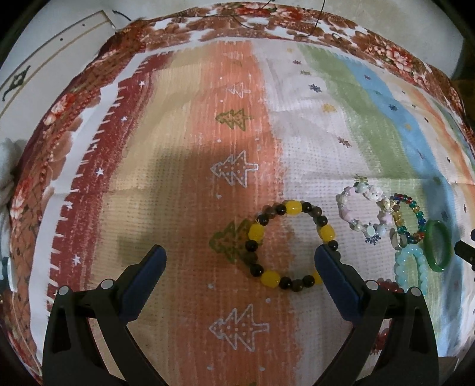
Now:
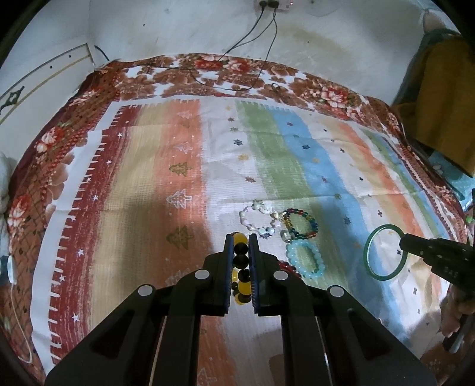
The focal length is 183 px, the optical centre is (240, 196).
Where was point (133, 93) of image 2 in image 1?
[163, 42]
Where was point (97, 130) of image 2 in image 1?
[113, 84]
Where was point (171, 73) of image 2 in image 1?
[209, 20]
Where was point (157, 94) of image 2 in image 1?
[193, 40]
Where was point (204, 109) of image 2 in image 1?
[259, 50]
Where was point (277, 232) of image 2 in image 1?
[386, 232]
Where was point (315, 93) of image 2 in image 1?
[379, 50]
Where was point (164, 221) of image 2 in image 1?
[206, 212]
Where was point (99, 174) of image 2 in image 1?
[109, 137]
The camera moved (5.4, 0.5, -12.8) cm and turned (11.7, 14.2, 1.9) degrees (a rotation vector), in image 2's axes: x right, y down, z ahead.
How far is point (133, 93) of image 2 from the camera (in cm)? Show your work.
In image 1: (163, 42)
Lens distortion: too large to triangulate
Estimated depth ~ 50.0 cm
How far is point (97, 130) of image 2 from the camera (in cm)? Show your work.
In image 1: (113, 84)
Lens distortion: too large to triangulate
Estimated depth ~ 35.6 cm
